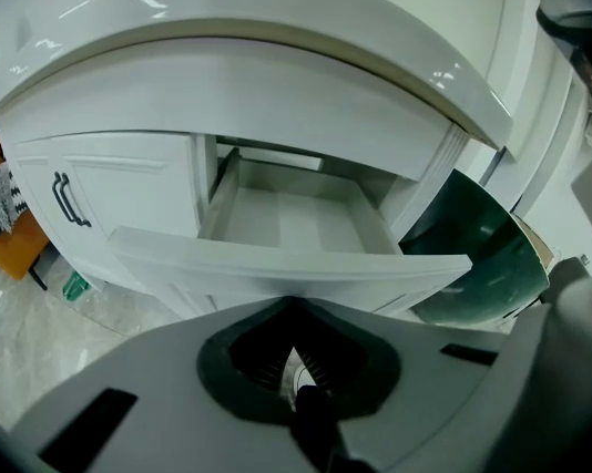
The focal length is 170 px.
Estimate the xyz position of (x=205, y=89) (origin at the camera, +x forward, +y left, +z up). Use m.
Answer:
(0.097, 0.076, 0.122)

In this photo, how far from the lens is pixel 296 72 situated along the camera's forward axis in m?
0.093

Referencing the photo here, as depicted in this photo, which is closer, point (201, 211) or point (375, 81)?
point (375, 81)

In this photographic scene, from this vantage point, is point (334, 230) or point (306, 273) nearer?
point (306, 273)

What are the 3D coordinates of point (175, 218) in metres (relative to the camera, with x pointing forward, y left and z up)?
(0.210, 0.175, 0.022)

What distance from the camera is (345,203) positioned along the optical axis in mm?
320

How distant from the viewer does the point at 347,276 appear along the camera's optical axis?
98mm

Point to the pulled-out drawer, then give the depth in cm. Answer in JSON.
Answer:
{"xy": [289, 217], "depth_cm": 27.1}

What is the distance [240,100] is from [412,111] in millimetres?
166

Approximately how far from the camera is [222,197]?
191 mm

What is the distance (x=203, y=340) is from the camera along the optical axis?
0.061 metres

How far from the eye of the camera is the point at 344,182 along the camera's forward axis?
11.71 inches

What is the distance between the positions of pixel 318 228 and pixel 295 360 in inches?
19.55

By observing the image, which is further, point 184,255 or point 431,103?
point 431,103

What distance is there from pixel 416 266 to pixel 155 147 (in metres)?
0.267

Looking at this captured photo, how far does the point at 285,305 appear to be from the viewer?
10.1 centimetres

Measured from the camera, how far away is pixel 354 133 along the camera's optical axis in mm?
141
